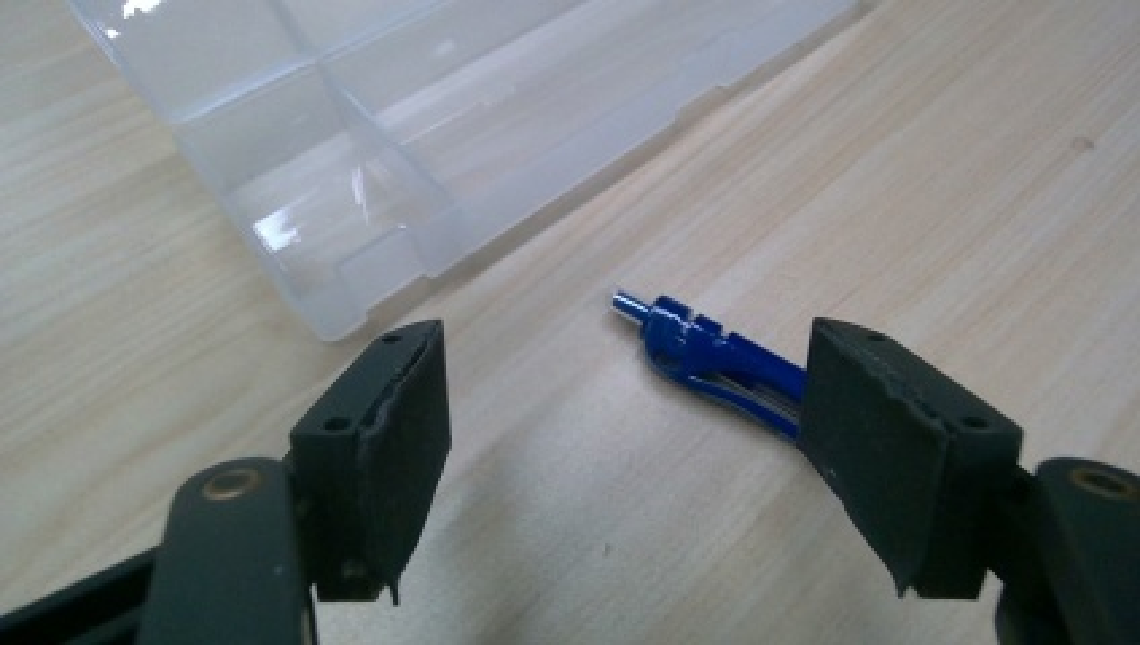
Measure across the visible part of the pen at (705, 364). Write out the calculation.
Real size ~ 1.4 cm
Edges: (693, 388), (723, 330)
Size in the image = sqrt((723 - 693)**2 + (388 - 330)**2) = 65 px
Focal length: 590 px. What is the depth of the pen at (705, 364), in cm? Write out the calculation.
Distance from the camera = focal length * real size / size in the image = 590 * 1.4 / 65 = 12.7 cm
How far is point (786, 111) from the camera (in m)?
0.174
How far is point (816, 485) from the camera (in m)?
0.119
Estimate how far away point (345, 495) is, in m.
0.066
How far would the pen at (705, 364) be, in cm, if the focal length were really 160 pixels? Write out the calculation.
Distance from the camera = focal length * real size / size in the image = 160 * 1.4 / 65 = 3.4 cm
